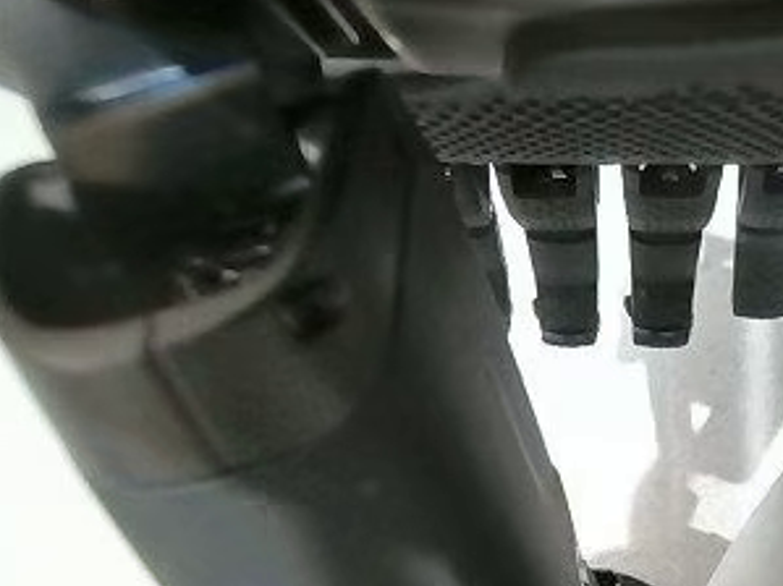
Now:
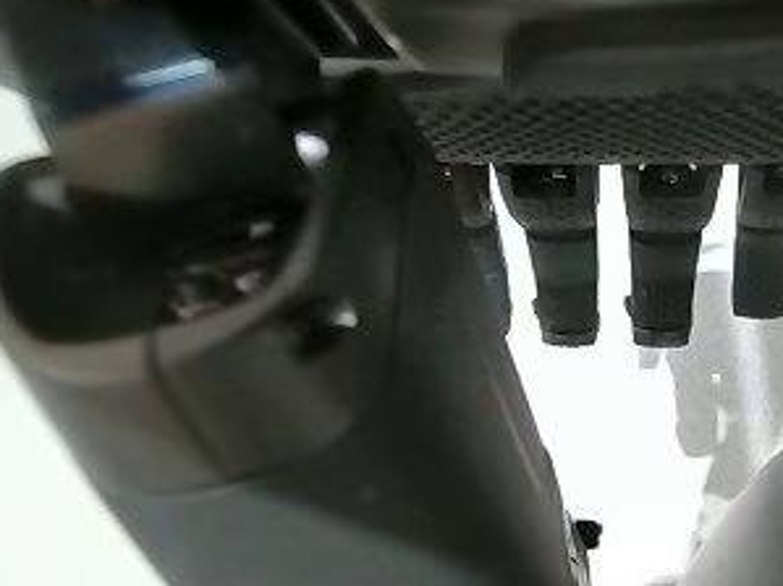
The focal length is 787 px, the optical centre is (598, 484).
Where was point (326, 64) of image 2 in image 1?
on the gripper
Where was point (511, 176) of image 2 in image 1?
on the gripper
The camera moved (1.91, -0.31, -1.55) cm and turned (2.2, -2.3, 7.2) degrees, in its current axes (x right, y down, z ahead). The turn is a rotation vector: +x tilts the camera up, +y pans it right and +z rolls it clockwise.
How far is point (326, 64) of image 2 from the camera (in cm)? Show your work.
In image 1: it moves with the camera, so can't triangulate
Estimated depth ≈ 5.3 cm
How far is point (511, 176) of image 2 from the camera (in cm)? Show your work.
In image 1: it moves with the camera, so can't triangulate
Estimated depth ≈ 14.0 cm
